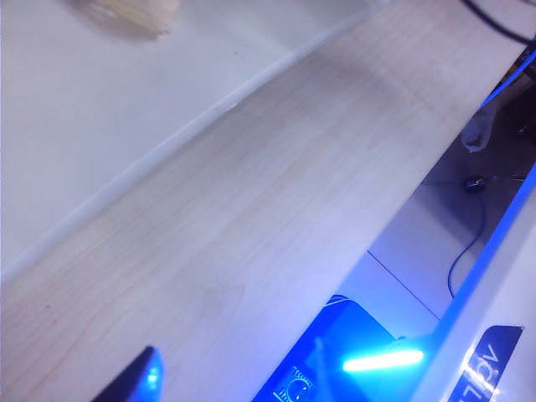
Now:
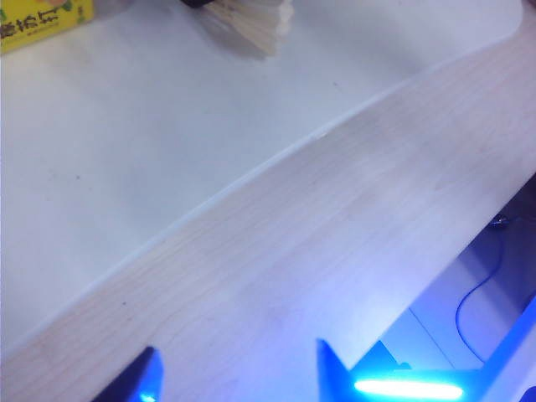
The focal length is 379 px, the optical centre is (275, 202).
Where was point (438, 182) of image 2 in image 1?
[371, 140]
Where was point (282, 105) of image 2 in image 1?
[181, 80]
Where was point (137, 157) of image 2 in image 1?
[26, 152]
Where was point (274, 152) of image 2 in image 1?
[177, 128]
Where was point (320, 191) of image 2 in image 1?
[248, 166]
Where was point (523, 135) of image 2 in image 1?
[454, 82]
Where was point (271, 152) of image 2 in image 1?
[174, 128]
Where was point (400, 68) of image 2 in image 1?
[305, 29]
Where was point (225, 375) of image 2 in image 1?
[166, 363]
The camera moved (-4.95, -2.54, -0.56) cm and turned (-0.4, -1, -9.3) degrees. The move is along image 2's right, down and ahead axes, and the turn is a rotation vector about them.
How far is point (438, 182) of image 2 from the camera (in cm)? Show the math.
Same point in image 1: (371, 140)
Lens distortion: small
With the camera's turn undone = (371, 140) rotated by (0.4, 1, 9.3) degrees = (387, 154)
Parallax in x = 387 - 438 = -51 px
Pixels from centre = 387 - 275 = 112 px
Depth = (focal length · move right - pixels from centre · move ahead) / parallax = (379 · (-4.95) - 112 · (-0.56)) / (-51) = (-1876.05 - (-62.72)) / (-51) = -1813.33 / (-51) = 35.6 cm
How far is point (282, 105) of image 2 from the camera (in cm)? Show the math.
Same point in image 1: (181, 80)
Lens distortion: small
With the camera's turn undone = (181, 80) rotated by (0.4, 1, 9.3) degrees = (209, 64)
Parallax in x = 209 - 282 = -73 px
Pixels from centre = 209 - 275 = -66 px
Depth = (focal length · move right - pixels from centre · move ahead) / parallax = (379 · (-4.95) - (-66) · (-0.56)) / (-73) = (-1876.05 - 36.96) / (-73) = -1913.01 / (-73) = 26.2 cm
